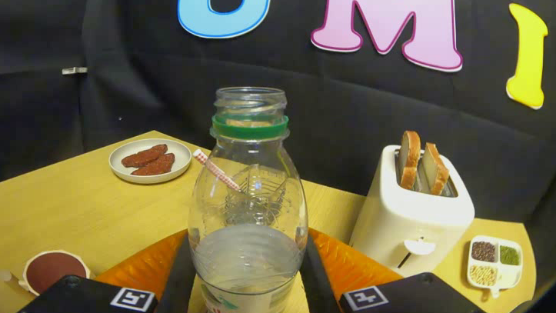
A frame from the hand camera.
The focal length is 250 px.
Could you figure out which of the wooden table at (59,214) and the white toaster at (413,222) is farther away?
A. the wooden table B. the white toaster
A
Along the viewing direction, how far away is the orange ribbed mat at (144,265)?
A. 95 mm B. 47 mm
A
How far is point (160,84) from where the picture was taken?
A. 1202 mm B. 3466 mm C. 707 mm D. 2041 mm
C
